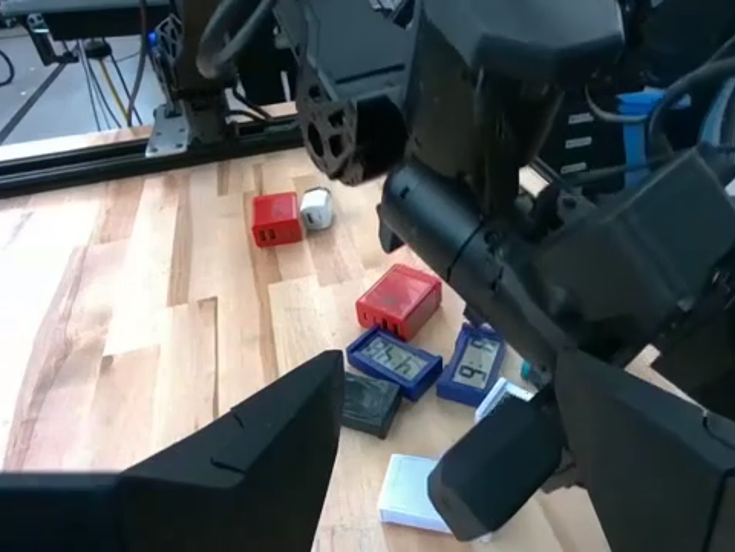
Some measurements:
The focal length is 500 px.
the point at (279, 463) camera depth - 6.8 centimetres
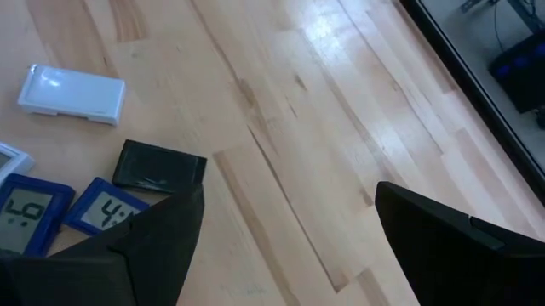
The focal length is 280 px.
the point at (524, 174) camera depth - 39.9 centimetres
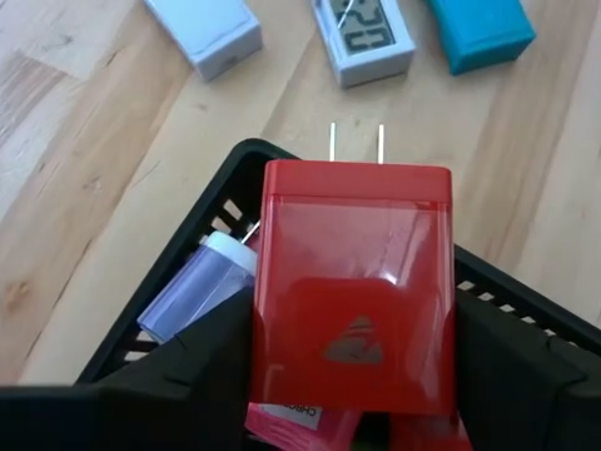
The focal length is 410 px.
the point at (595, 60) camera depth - 17.6 centimetres
